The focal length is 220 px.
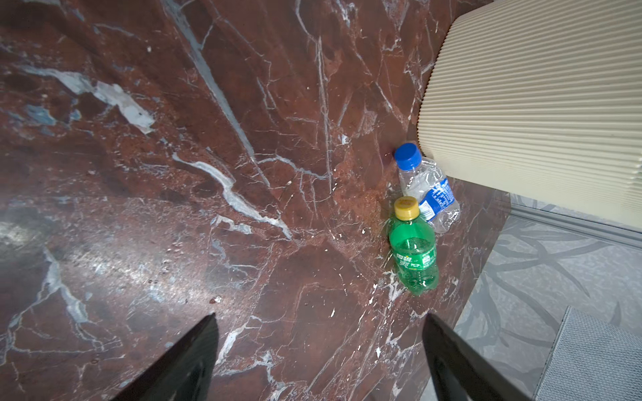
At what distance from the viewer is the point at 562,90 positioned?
204 millimetres

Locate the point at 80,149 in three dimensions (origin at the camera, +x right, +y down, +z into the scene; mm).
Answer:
(-140, -28, 131)

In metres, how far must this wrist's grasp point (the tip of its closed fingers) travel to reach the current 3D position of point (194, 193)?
0.136

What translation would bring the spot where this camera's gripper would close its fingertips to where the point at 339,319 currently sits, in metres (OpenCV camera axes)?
(0.029, 0.110, 0.231)

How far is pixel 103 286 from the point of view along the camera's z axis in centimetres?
15.3

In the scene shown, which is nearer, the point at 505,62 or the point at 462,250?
the point at 505,62

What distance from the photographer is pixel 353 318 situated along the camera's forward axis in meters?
0.347

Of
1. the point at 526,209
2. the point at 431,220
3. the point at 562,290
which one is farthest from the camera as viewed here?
the point at 526,209

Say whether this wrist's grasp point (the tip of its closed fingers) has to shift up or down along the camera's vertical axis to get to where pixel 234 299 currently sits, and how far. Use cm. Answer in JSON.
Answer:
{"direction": "down", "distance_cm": 3.9}

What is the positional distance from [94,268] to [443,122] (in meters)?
0.369

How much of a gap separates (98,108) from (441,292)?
2.148ft

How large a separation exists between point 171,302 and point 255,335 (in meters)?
0.097

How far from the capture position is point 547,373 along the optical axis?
1.723 feet

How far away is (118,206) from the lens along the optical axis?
148mm

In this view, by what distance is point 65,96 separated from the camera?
12.3 centimetres

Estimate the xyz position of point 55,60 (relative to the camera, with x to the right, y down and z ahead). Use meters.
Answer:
(-0.139, -0.069, 0.118)

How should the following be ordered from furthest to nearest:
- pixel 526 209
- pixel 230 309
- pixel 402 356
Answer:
pixel 526 209 > pixel 402 356 > pixel 230 309

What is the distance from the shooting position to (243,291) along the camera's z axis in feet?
0.720

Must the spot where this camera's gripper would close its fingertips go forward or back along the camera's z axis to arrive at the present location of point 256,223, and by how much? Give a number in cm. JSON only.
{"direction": "forward", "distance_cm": 11.6}

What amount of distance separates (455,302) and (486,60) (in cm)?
60.0

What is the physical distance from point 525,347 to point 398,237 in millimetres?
667

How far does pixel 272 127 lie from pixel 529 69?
263mm

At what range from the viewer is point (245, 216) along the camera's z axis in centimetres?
20.2

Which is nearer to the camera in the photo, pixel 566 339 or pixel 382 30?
pixel 382 30

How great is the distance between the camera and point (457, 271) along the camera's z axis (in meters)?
0.585

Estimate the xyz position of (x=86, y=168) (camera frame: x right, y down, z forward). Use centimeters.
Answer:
(-14.0, -1.8, 13.5)
